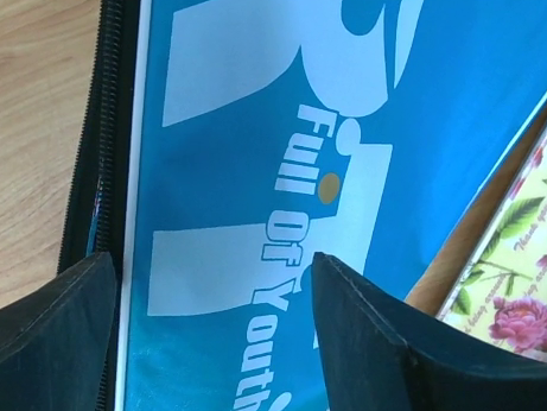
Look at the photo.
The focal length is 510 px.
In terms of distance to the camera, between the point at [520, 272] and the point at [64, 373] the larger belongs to the point at [520, 272].
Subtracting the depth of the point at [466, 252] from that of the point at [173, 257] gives -11 cm.
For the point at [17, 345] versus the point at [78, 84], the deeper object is the point at [78, 84].
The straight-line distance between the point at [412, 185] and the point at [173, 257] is 11 cm.
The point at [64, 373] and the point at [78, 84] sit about 16 cm from each other.
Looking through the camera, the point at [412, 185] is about 22 cm away.
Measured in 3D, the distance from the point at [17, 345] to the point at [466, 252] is 23 cm.
